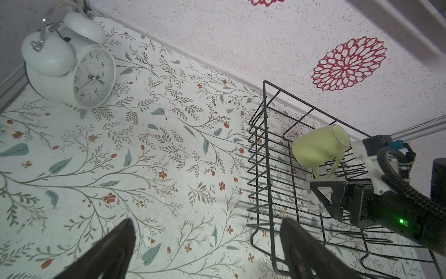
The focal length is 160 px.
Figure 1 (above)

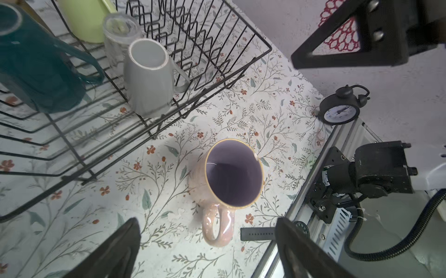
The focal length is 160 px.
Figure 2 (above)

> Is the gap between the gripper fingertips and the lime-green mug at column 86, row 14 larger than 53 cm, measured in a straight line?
no
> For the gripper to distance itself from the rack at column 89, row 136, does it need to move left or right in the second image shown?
right
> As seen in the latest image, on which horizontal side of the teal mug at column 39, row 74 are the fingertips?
right
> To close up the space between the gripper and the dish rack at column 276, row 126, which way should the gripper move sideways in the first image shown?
right
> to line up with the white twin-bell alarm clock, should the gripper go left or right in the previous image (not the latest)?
left
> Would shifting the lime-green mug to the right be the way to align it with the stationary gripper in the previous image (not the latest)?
no
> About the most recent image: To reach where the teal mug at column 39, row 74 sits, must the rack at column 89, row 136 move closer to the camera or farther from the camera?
closer
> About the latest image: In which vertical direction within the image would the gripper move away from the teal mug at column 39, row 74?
down
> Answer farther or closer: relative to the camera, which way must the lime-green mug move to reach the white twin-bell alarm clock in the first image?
closer
